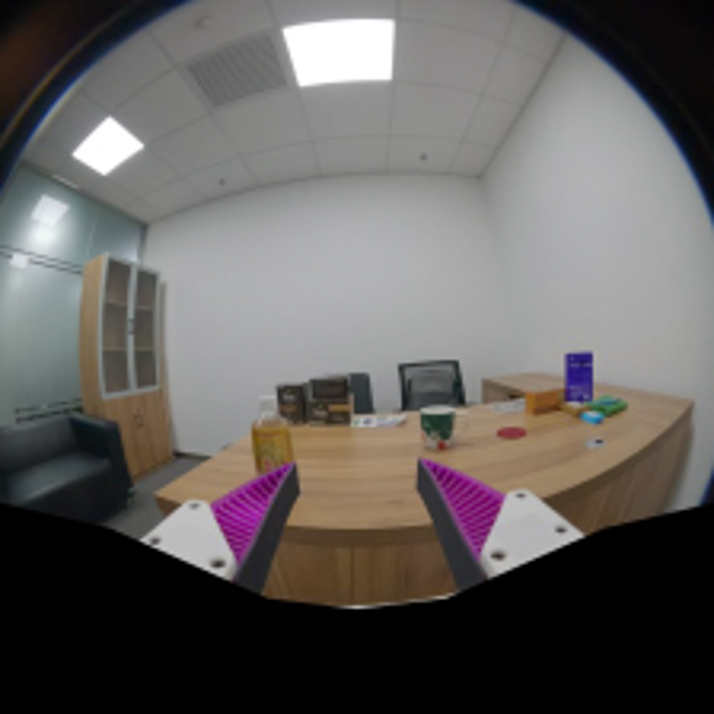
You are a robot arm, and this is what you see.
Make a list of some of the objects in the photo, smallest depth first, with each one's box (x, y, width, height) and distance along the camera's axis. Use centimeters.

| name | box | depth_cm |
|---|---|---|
| yellow liquid bottle | [252, 395, 41, 80] | 42.6 |
| green paper cup | [421, 405, 35, 44] | 61.8 |
| orange box | [526, 389, 38, 25] | 76.3 |
| purple box | [564, 354, 29, 48] | 76.4 |
| black box | [306, 398, 48, 29] | 93.7 |
| black box | [309, 376, 42, 29] | 93.7 |
| black box | [277, 382, 29, 42] | 95.4 |
| black office chair | [398, 360, 67, 51] | 165.5 |
| black office chair | [351, 373, 22, 41] | 197.8 |

